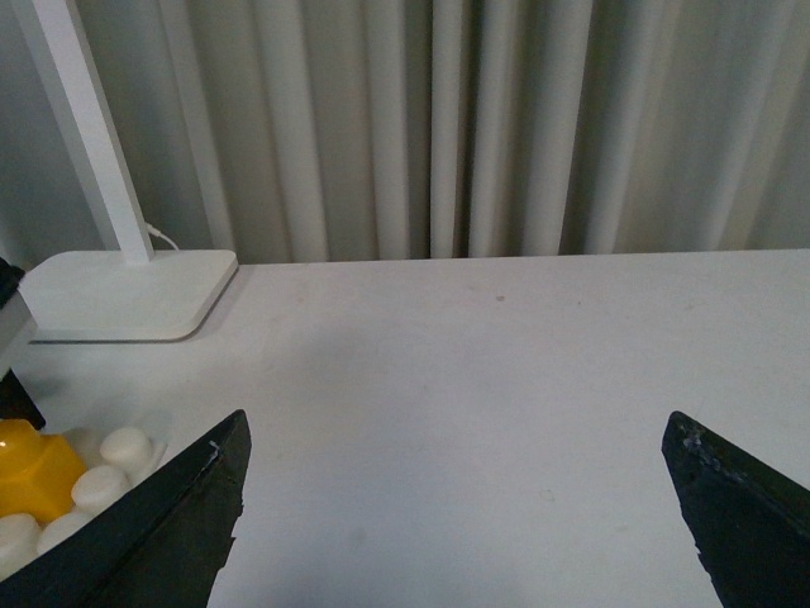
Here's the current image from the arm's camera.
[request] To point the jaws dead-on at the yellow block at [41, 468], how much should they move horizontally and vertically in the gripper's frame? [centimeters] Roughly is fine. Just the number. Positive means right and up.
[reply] -20, -13
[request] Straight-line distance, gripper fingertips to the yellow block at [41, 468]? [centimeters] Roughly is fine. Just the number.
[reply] 26
